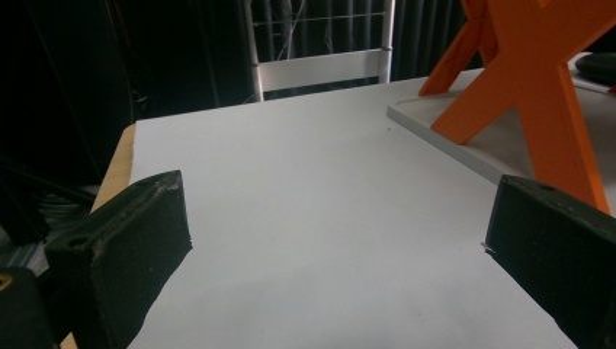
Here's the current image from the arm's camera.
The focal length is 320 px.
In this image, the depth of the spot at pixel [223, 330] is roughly 0.141 m.
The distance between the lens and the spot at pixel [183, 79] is 1.844 m.
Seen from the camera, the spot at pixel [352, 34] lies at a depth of 2.514 m.
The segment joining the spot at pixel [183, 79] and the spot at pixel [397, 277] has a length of 1.951 m.
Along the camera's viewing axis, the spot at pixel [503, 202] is 0.088 m out.
